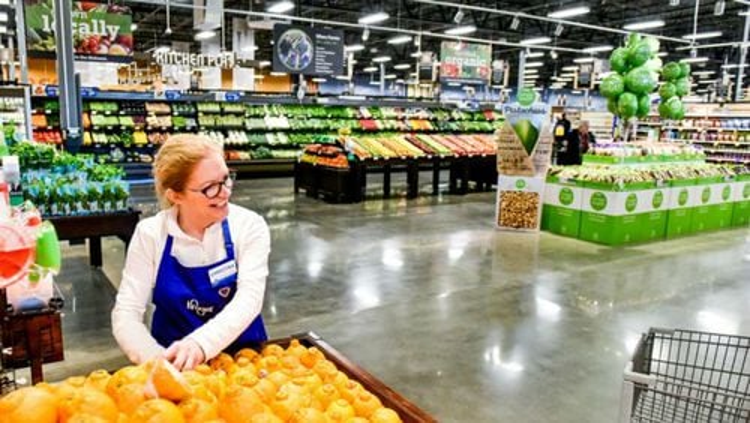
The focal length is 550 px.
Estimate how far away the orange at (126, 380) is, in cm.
133.8
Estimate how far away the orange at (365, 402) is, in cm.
141.1
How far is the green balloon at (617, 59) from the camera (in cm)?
821.1
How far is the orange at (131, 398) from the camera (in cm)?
127.1
